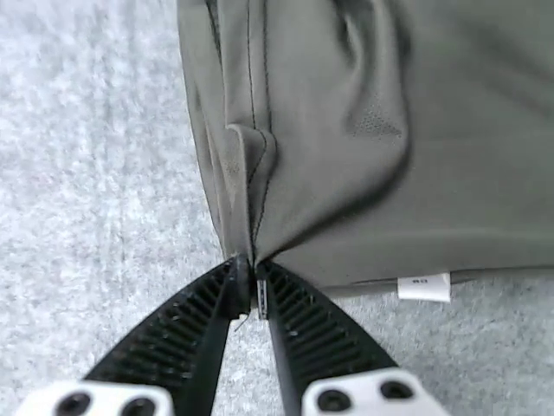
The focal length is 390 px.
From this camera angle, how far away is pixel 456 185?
168mm

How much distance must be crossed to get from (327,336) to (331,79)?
0.107 meters

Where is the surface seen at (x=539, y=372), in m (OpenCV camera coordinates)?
(0.138, 0.085, 0.198)

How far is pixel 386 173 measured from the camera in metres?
0.164

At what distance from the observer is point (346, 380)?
2.94 inches

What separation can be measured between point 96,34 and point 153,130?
0.047m

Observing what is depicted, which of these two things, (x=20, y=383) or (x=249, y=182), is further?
(x=20, y=383)

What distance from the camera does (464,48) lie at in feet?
0.520

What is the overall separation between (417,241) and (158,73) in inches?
5.28

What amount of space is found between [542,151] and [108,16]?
19.3cm

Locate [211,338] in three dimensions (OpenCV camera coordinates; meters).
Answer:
(-0.014, 0.033, 0.097)

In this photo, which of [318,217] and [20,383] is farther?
[20,383]

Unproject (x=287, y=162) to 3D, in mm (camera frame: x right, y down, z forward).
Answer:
(9, -18, 165)

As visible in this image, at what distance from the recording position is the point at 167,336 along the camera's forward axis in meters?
0.091

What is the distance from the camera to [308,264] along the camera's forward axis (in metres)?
0.166

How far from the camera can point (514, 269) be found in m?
0.169

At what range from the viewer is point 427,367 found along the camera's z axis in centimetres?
19.8

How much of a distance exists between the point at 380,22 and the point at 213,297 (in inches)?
4.84

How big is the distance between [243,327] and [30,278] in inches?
4.18

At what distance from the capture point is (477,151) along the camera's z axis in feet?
0.546
